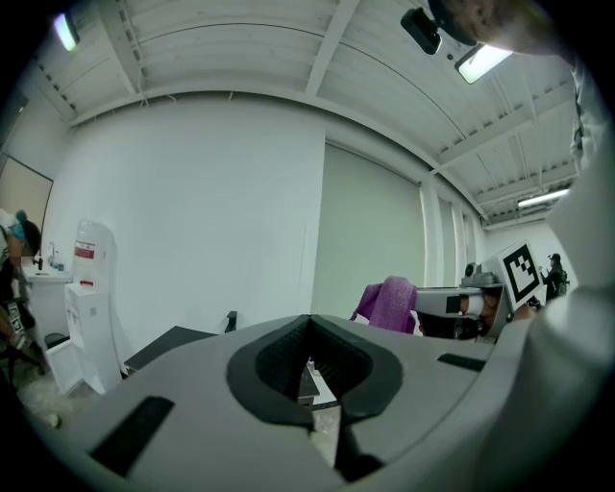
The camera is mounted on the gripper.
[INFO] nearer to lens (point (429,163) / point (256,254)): point (256,254)
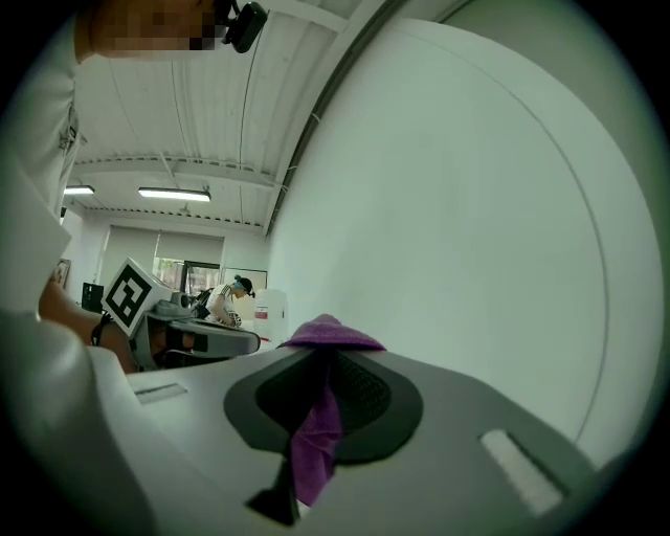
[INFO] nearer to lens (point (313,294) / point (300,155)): point (313,294)
